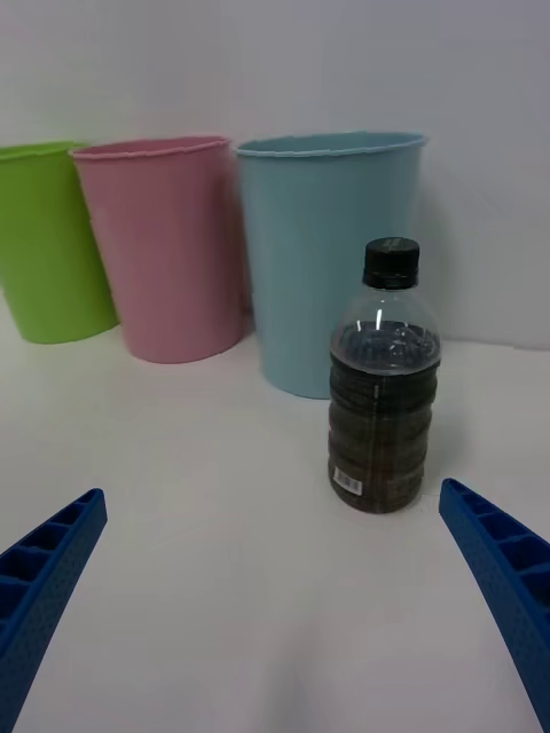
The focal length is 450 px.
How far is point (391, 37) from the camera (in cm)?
40.7
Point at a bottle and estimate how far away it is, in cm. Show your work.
Location: (386, 357)
Opposite edges: (331, 373), (435, 376)
Apparent size = sqrt((435 - 331)**2 + (376 - 373)**2) = 104 px
True size ~ 6.2 cm
Depth = focal length * true size / apparent size = 450 * 6.2 / 104 = 26.8 cm
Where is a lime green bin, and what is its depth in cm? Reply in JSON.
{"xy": [52, 273], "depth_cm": 53.2}
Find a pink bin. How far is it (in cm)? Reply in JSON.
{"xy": [169, 250], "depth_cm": 44.9}
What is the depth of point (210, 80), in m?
0.49
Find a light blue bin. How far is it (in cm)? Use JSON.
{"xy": [308, 222], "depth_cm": 35.1}
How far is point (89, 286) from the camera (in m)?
0.56
